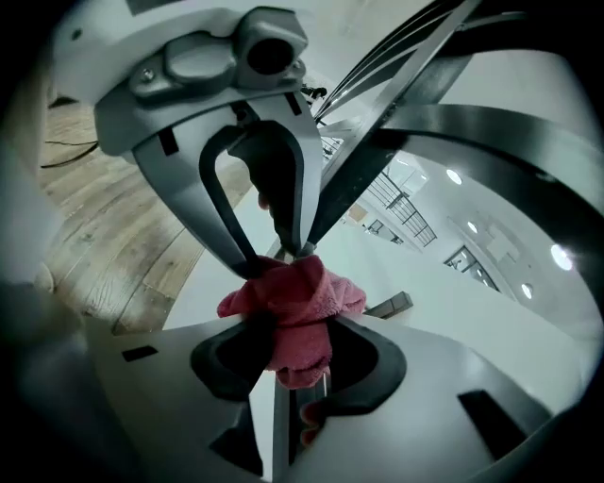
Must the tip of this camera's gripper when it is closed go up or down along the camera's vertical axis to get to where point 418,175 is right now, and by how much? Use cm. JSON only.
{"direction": "up", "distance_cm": 272.9}

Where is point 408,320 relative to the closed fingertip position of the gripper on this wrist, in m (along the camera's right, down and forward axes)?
(1.098, 0.742, 0.998)

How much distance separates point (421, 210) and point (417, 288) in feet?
19.363

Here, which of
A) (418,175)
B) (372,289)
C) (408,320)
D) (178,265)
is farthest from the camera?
(418,175)

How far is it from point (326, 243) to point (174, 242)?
9.979 feet

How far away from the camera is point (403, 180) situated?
5333 millimetres

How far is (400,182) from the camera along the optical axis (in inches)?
213.09

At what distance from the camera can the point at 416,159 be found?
136.85 inches

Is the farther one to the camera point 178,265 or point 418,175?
point 418,175

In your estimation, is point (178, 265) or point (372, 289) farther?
point (372, 289)

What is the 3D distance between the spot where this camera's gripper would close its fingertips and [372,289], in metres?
1.925

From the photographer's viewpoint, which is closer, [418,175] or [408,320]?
[408,320]

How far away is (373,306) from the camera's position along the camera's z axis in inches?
60.66

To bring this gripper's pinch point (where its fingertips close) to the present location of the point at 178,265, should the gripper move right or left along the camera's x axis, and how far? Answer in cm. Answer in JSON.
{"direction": "left", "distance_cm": 29.9}

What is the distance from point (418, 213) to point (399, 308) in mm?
5855

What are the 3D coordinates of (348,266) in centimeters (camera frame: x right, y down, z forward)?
(83.3, 43.6, 225.2)

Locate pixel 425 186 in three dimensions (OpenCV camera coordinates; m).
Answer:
(4.984, -2.097, 4.345)

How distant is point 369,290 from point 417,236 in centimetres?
636.9

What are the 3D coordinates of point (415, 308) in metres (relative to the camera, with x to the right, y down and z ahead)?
(1.158, 0.670, 1.100)

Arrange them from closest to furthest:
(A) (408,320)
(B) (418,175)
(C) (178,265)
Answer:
(C) (178,265)
(A) (408,320)
(B) (418,175)

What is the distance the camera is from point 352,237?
250.9cm

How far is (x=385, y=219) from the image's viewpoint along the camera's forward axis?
500.5 centimetres

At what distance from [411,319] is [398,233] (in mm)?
5574

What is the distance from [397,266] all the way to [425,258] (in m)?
0.336

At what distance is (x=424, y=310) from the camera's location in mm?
1013

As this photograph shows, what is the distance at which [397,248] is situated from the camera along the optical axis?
5.246 ft

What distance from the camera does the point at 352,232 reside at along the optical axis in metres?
2.556
